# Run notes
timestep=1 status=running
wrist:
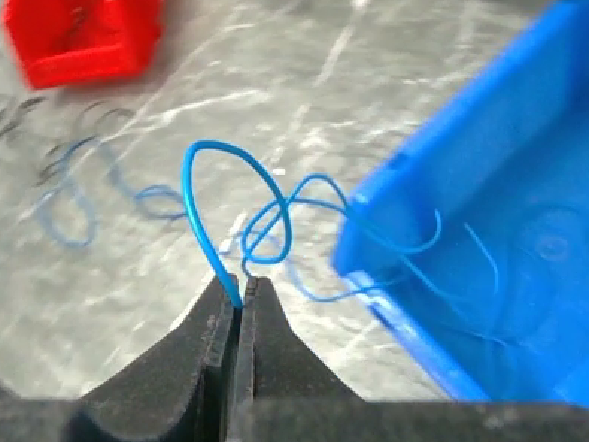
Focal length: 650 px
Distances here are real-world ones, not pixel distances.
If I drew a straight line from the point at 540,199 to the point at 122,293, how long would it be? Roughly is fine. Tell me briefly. About 32 cm, straight-line.
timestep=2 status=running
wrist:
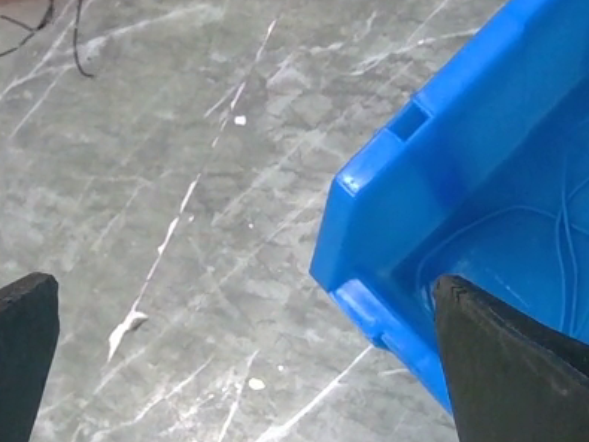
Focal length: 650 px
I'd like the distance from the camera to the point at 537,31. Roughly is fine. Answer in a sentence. Its depth is about 22 cm.
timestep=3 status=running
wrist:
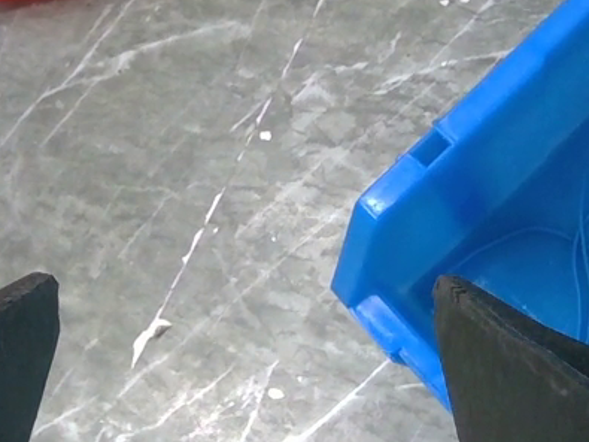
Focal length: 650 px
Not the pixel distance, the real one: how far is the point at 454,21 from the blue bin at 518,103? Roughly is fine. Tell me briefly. approx 14 cm
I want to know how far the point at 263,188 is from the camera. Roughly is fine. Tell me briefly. Approximately 37 cm.
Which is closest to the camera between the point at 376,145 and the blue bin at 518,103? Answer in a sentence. The blue bin at 518,103 is nearer the lens.
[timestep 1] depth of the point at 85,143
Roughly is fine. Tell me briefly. Estimated at 58 cm.
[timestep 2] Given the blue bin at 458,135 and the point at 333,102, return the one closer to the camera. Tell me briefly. Closer: the blue bin at 458,135
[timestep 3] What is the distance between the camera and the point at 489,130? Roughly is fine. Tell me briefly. Roughly 23 cm.
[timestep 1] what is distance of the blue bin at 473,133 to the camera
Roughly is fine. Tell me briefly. Estimated at 38 cm.
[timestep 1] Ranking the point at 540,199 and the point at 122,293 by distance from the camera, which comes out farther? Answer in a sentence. The point at 122,293 is more distant.
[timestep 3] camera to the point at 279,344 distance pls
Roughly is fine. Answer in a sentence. That's 35 cm.
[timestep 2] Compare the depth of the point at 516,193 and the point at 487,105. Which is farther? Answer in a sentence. The point at 516,193 lies farther out.
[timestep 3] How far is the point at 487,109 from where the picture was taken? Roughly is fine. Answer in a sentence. I'd say 22 cm.
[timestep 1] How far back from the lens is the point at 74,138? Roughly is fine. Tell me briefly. About 58 cm.
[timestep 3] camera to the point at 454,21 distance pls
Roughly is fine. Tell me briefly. 35 cm from the camera.
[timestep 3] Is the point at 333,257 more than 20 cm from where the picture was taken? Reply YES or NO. YES
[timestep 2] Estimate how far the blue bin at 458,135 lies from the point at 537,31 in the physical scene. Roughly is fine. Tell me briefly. Close to 4 cm.
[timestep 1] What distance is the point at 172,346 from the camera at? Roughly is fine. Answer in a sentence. I'd estimate 10 cm.
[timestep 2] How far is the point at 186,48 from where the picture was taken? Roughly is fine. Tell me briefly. Estimated at 38 cm.
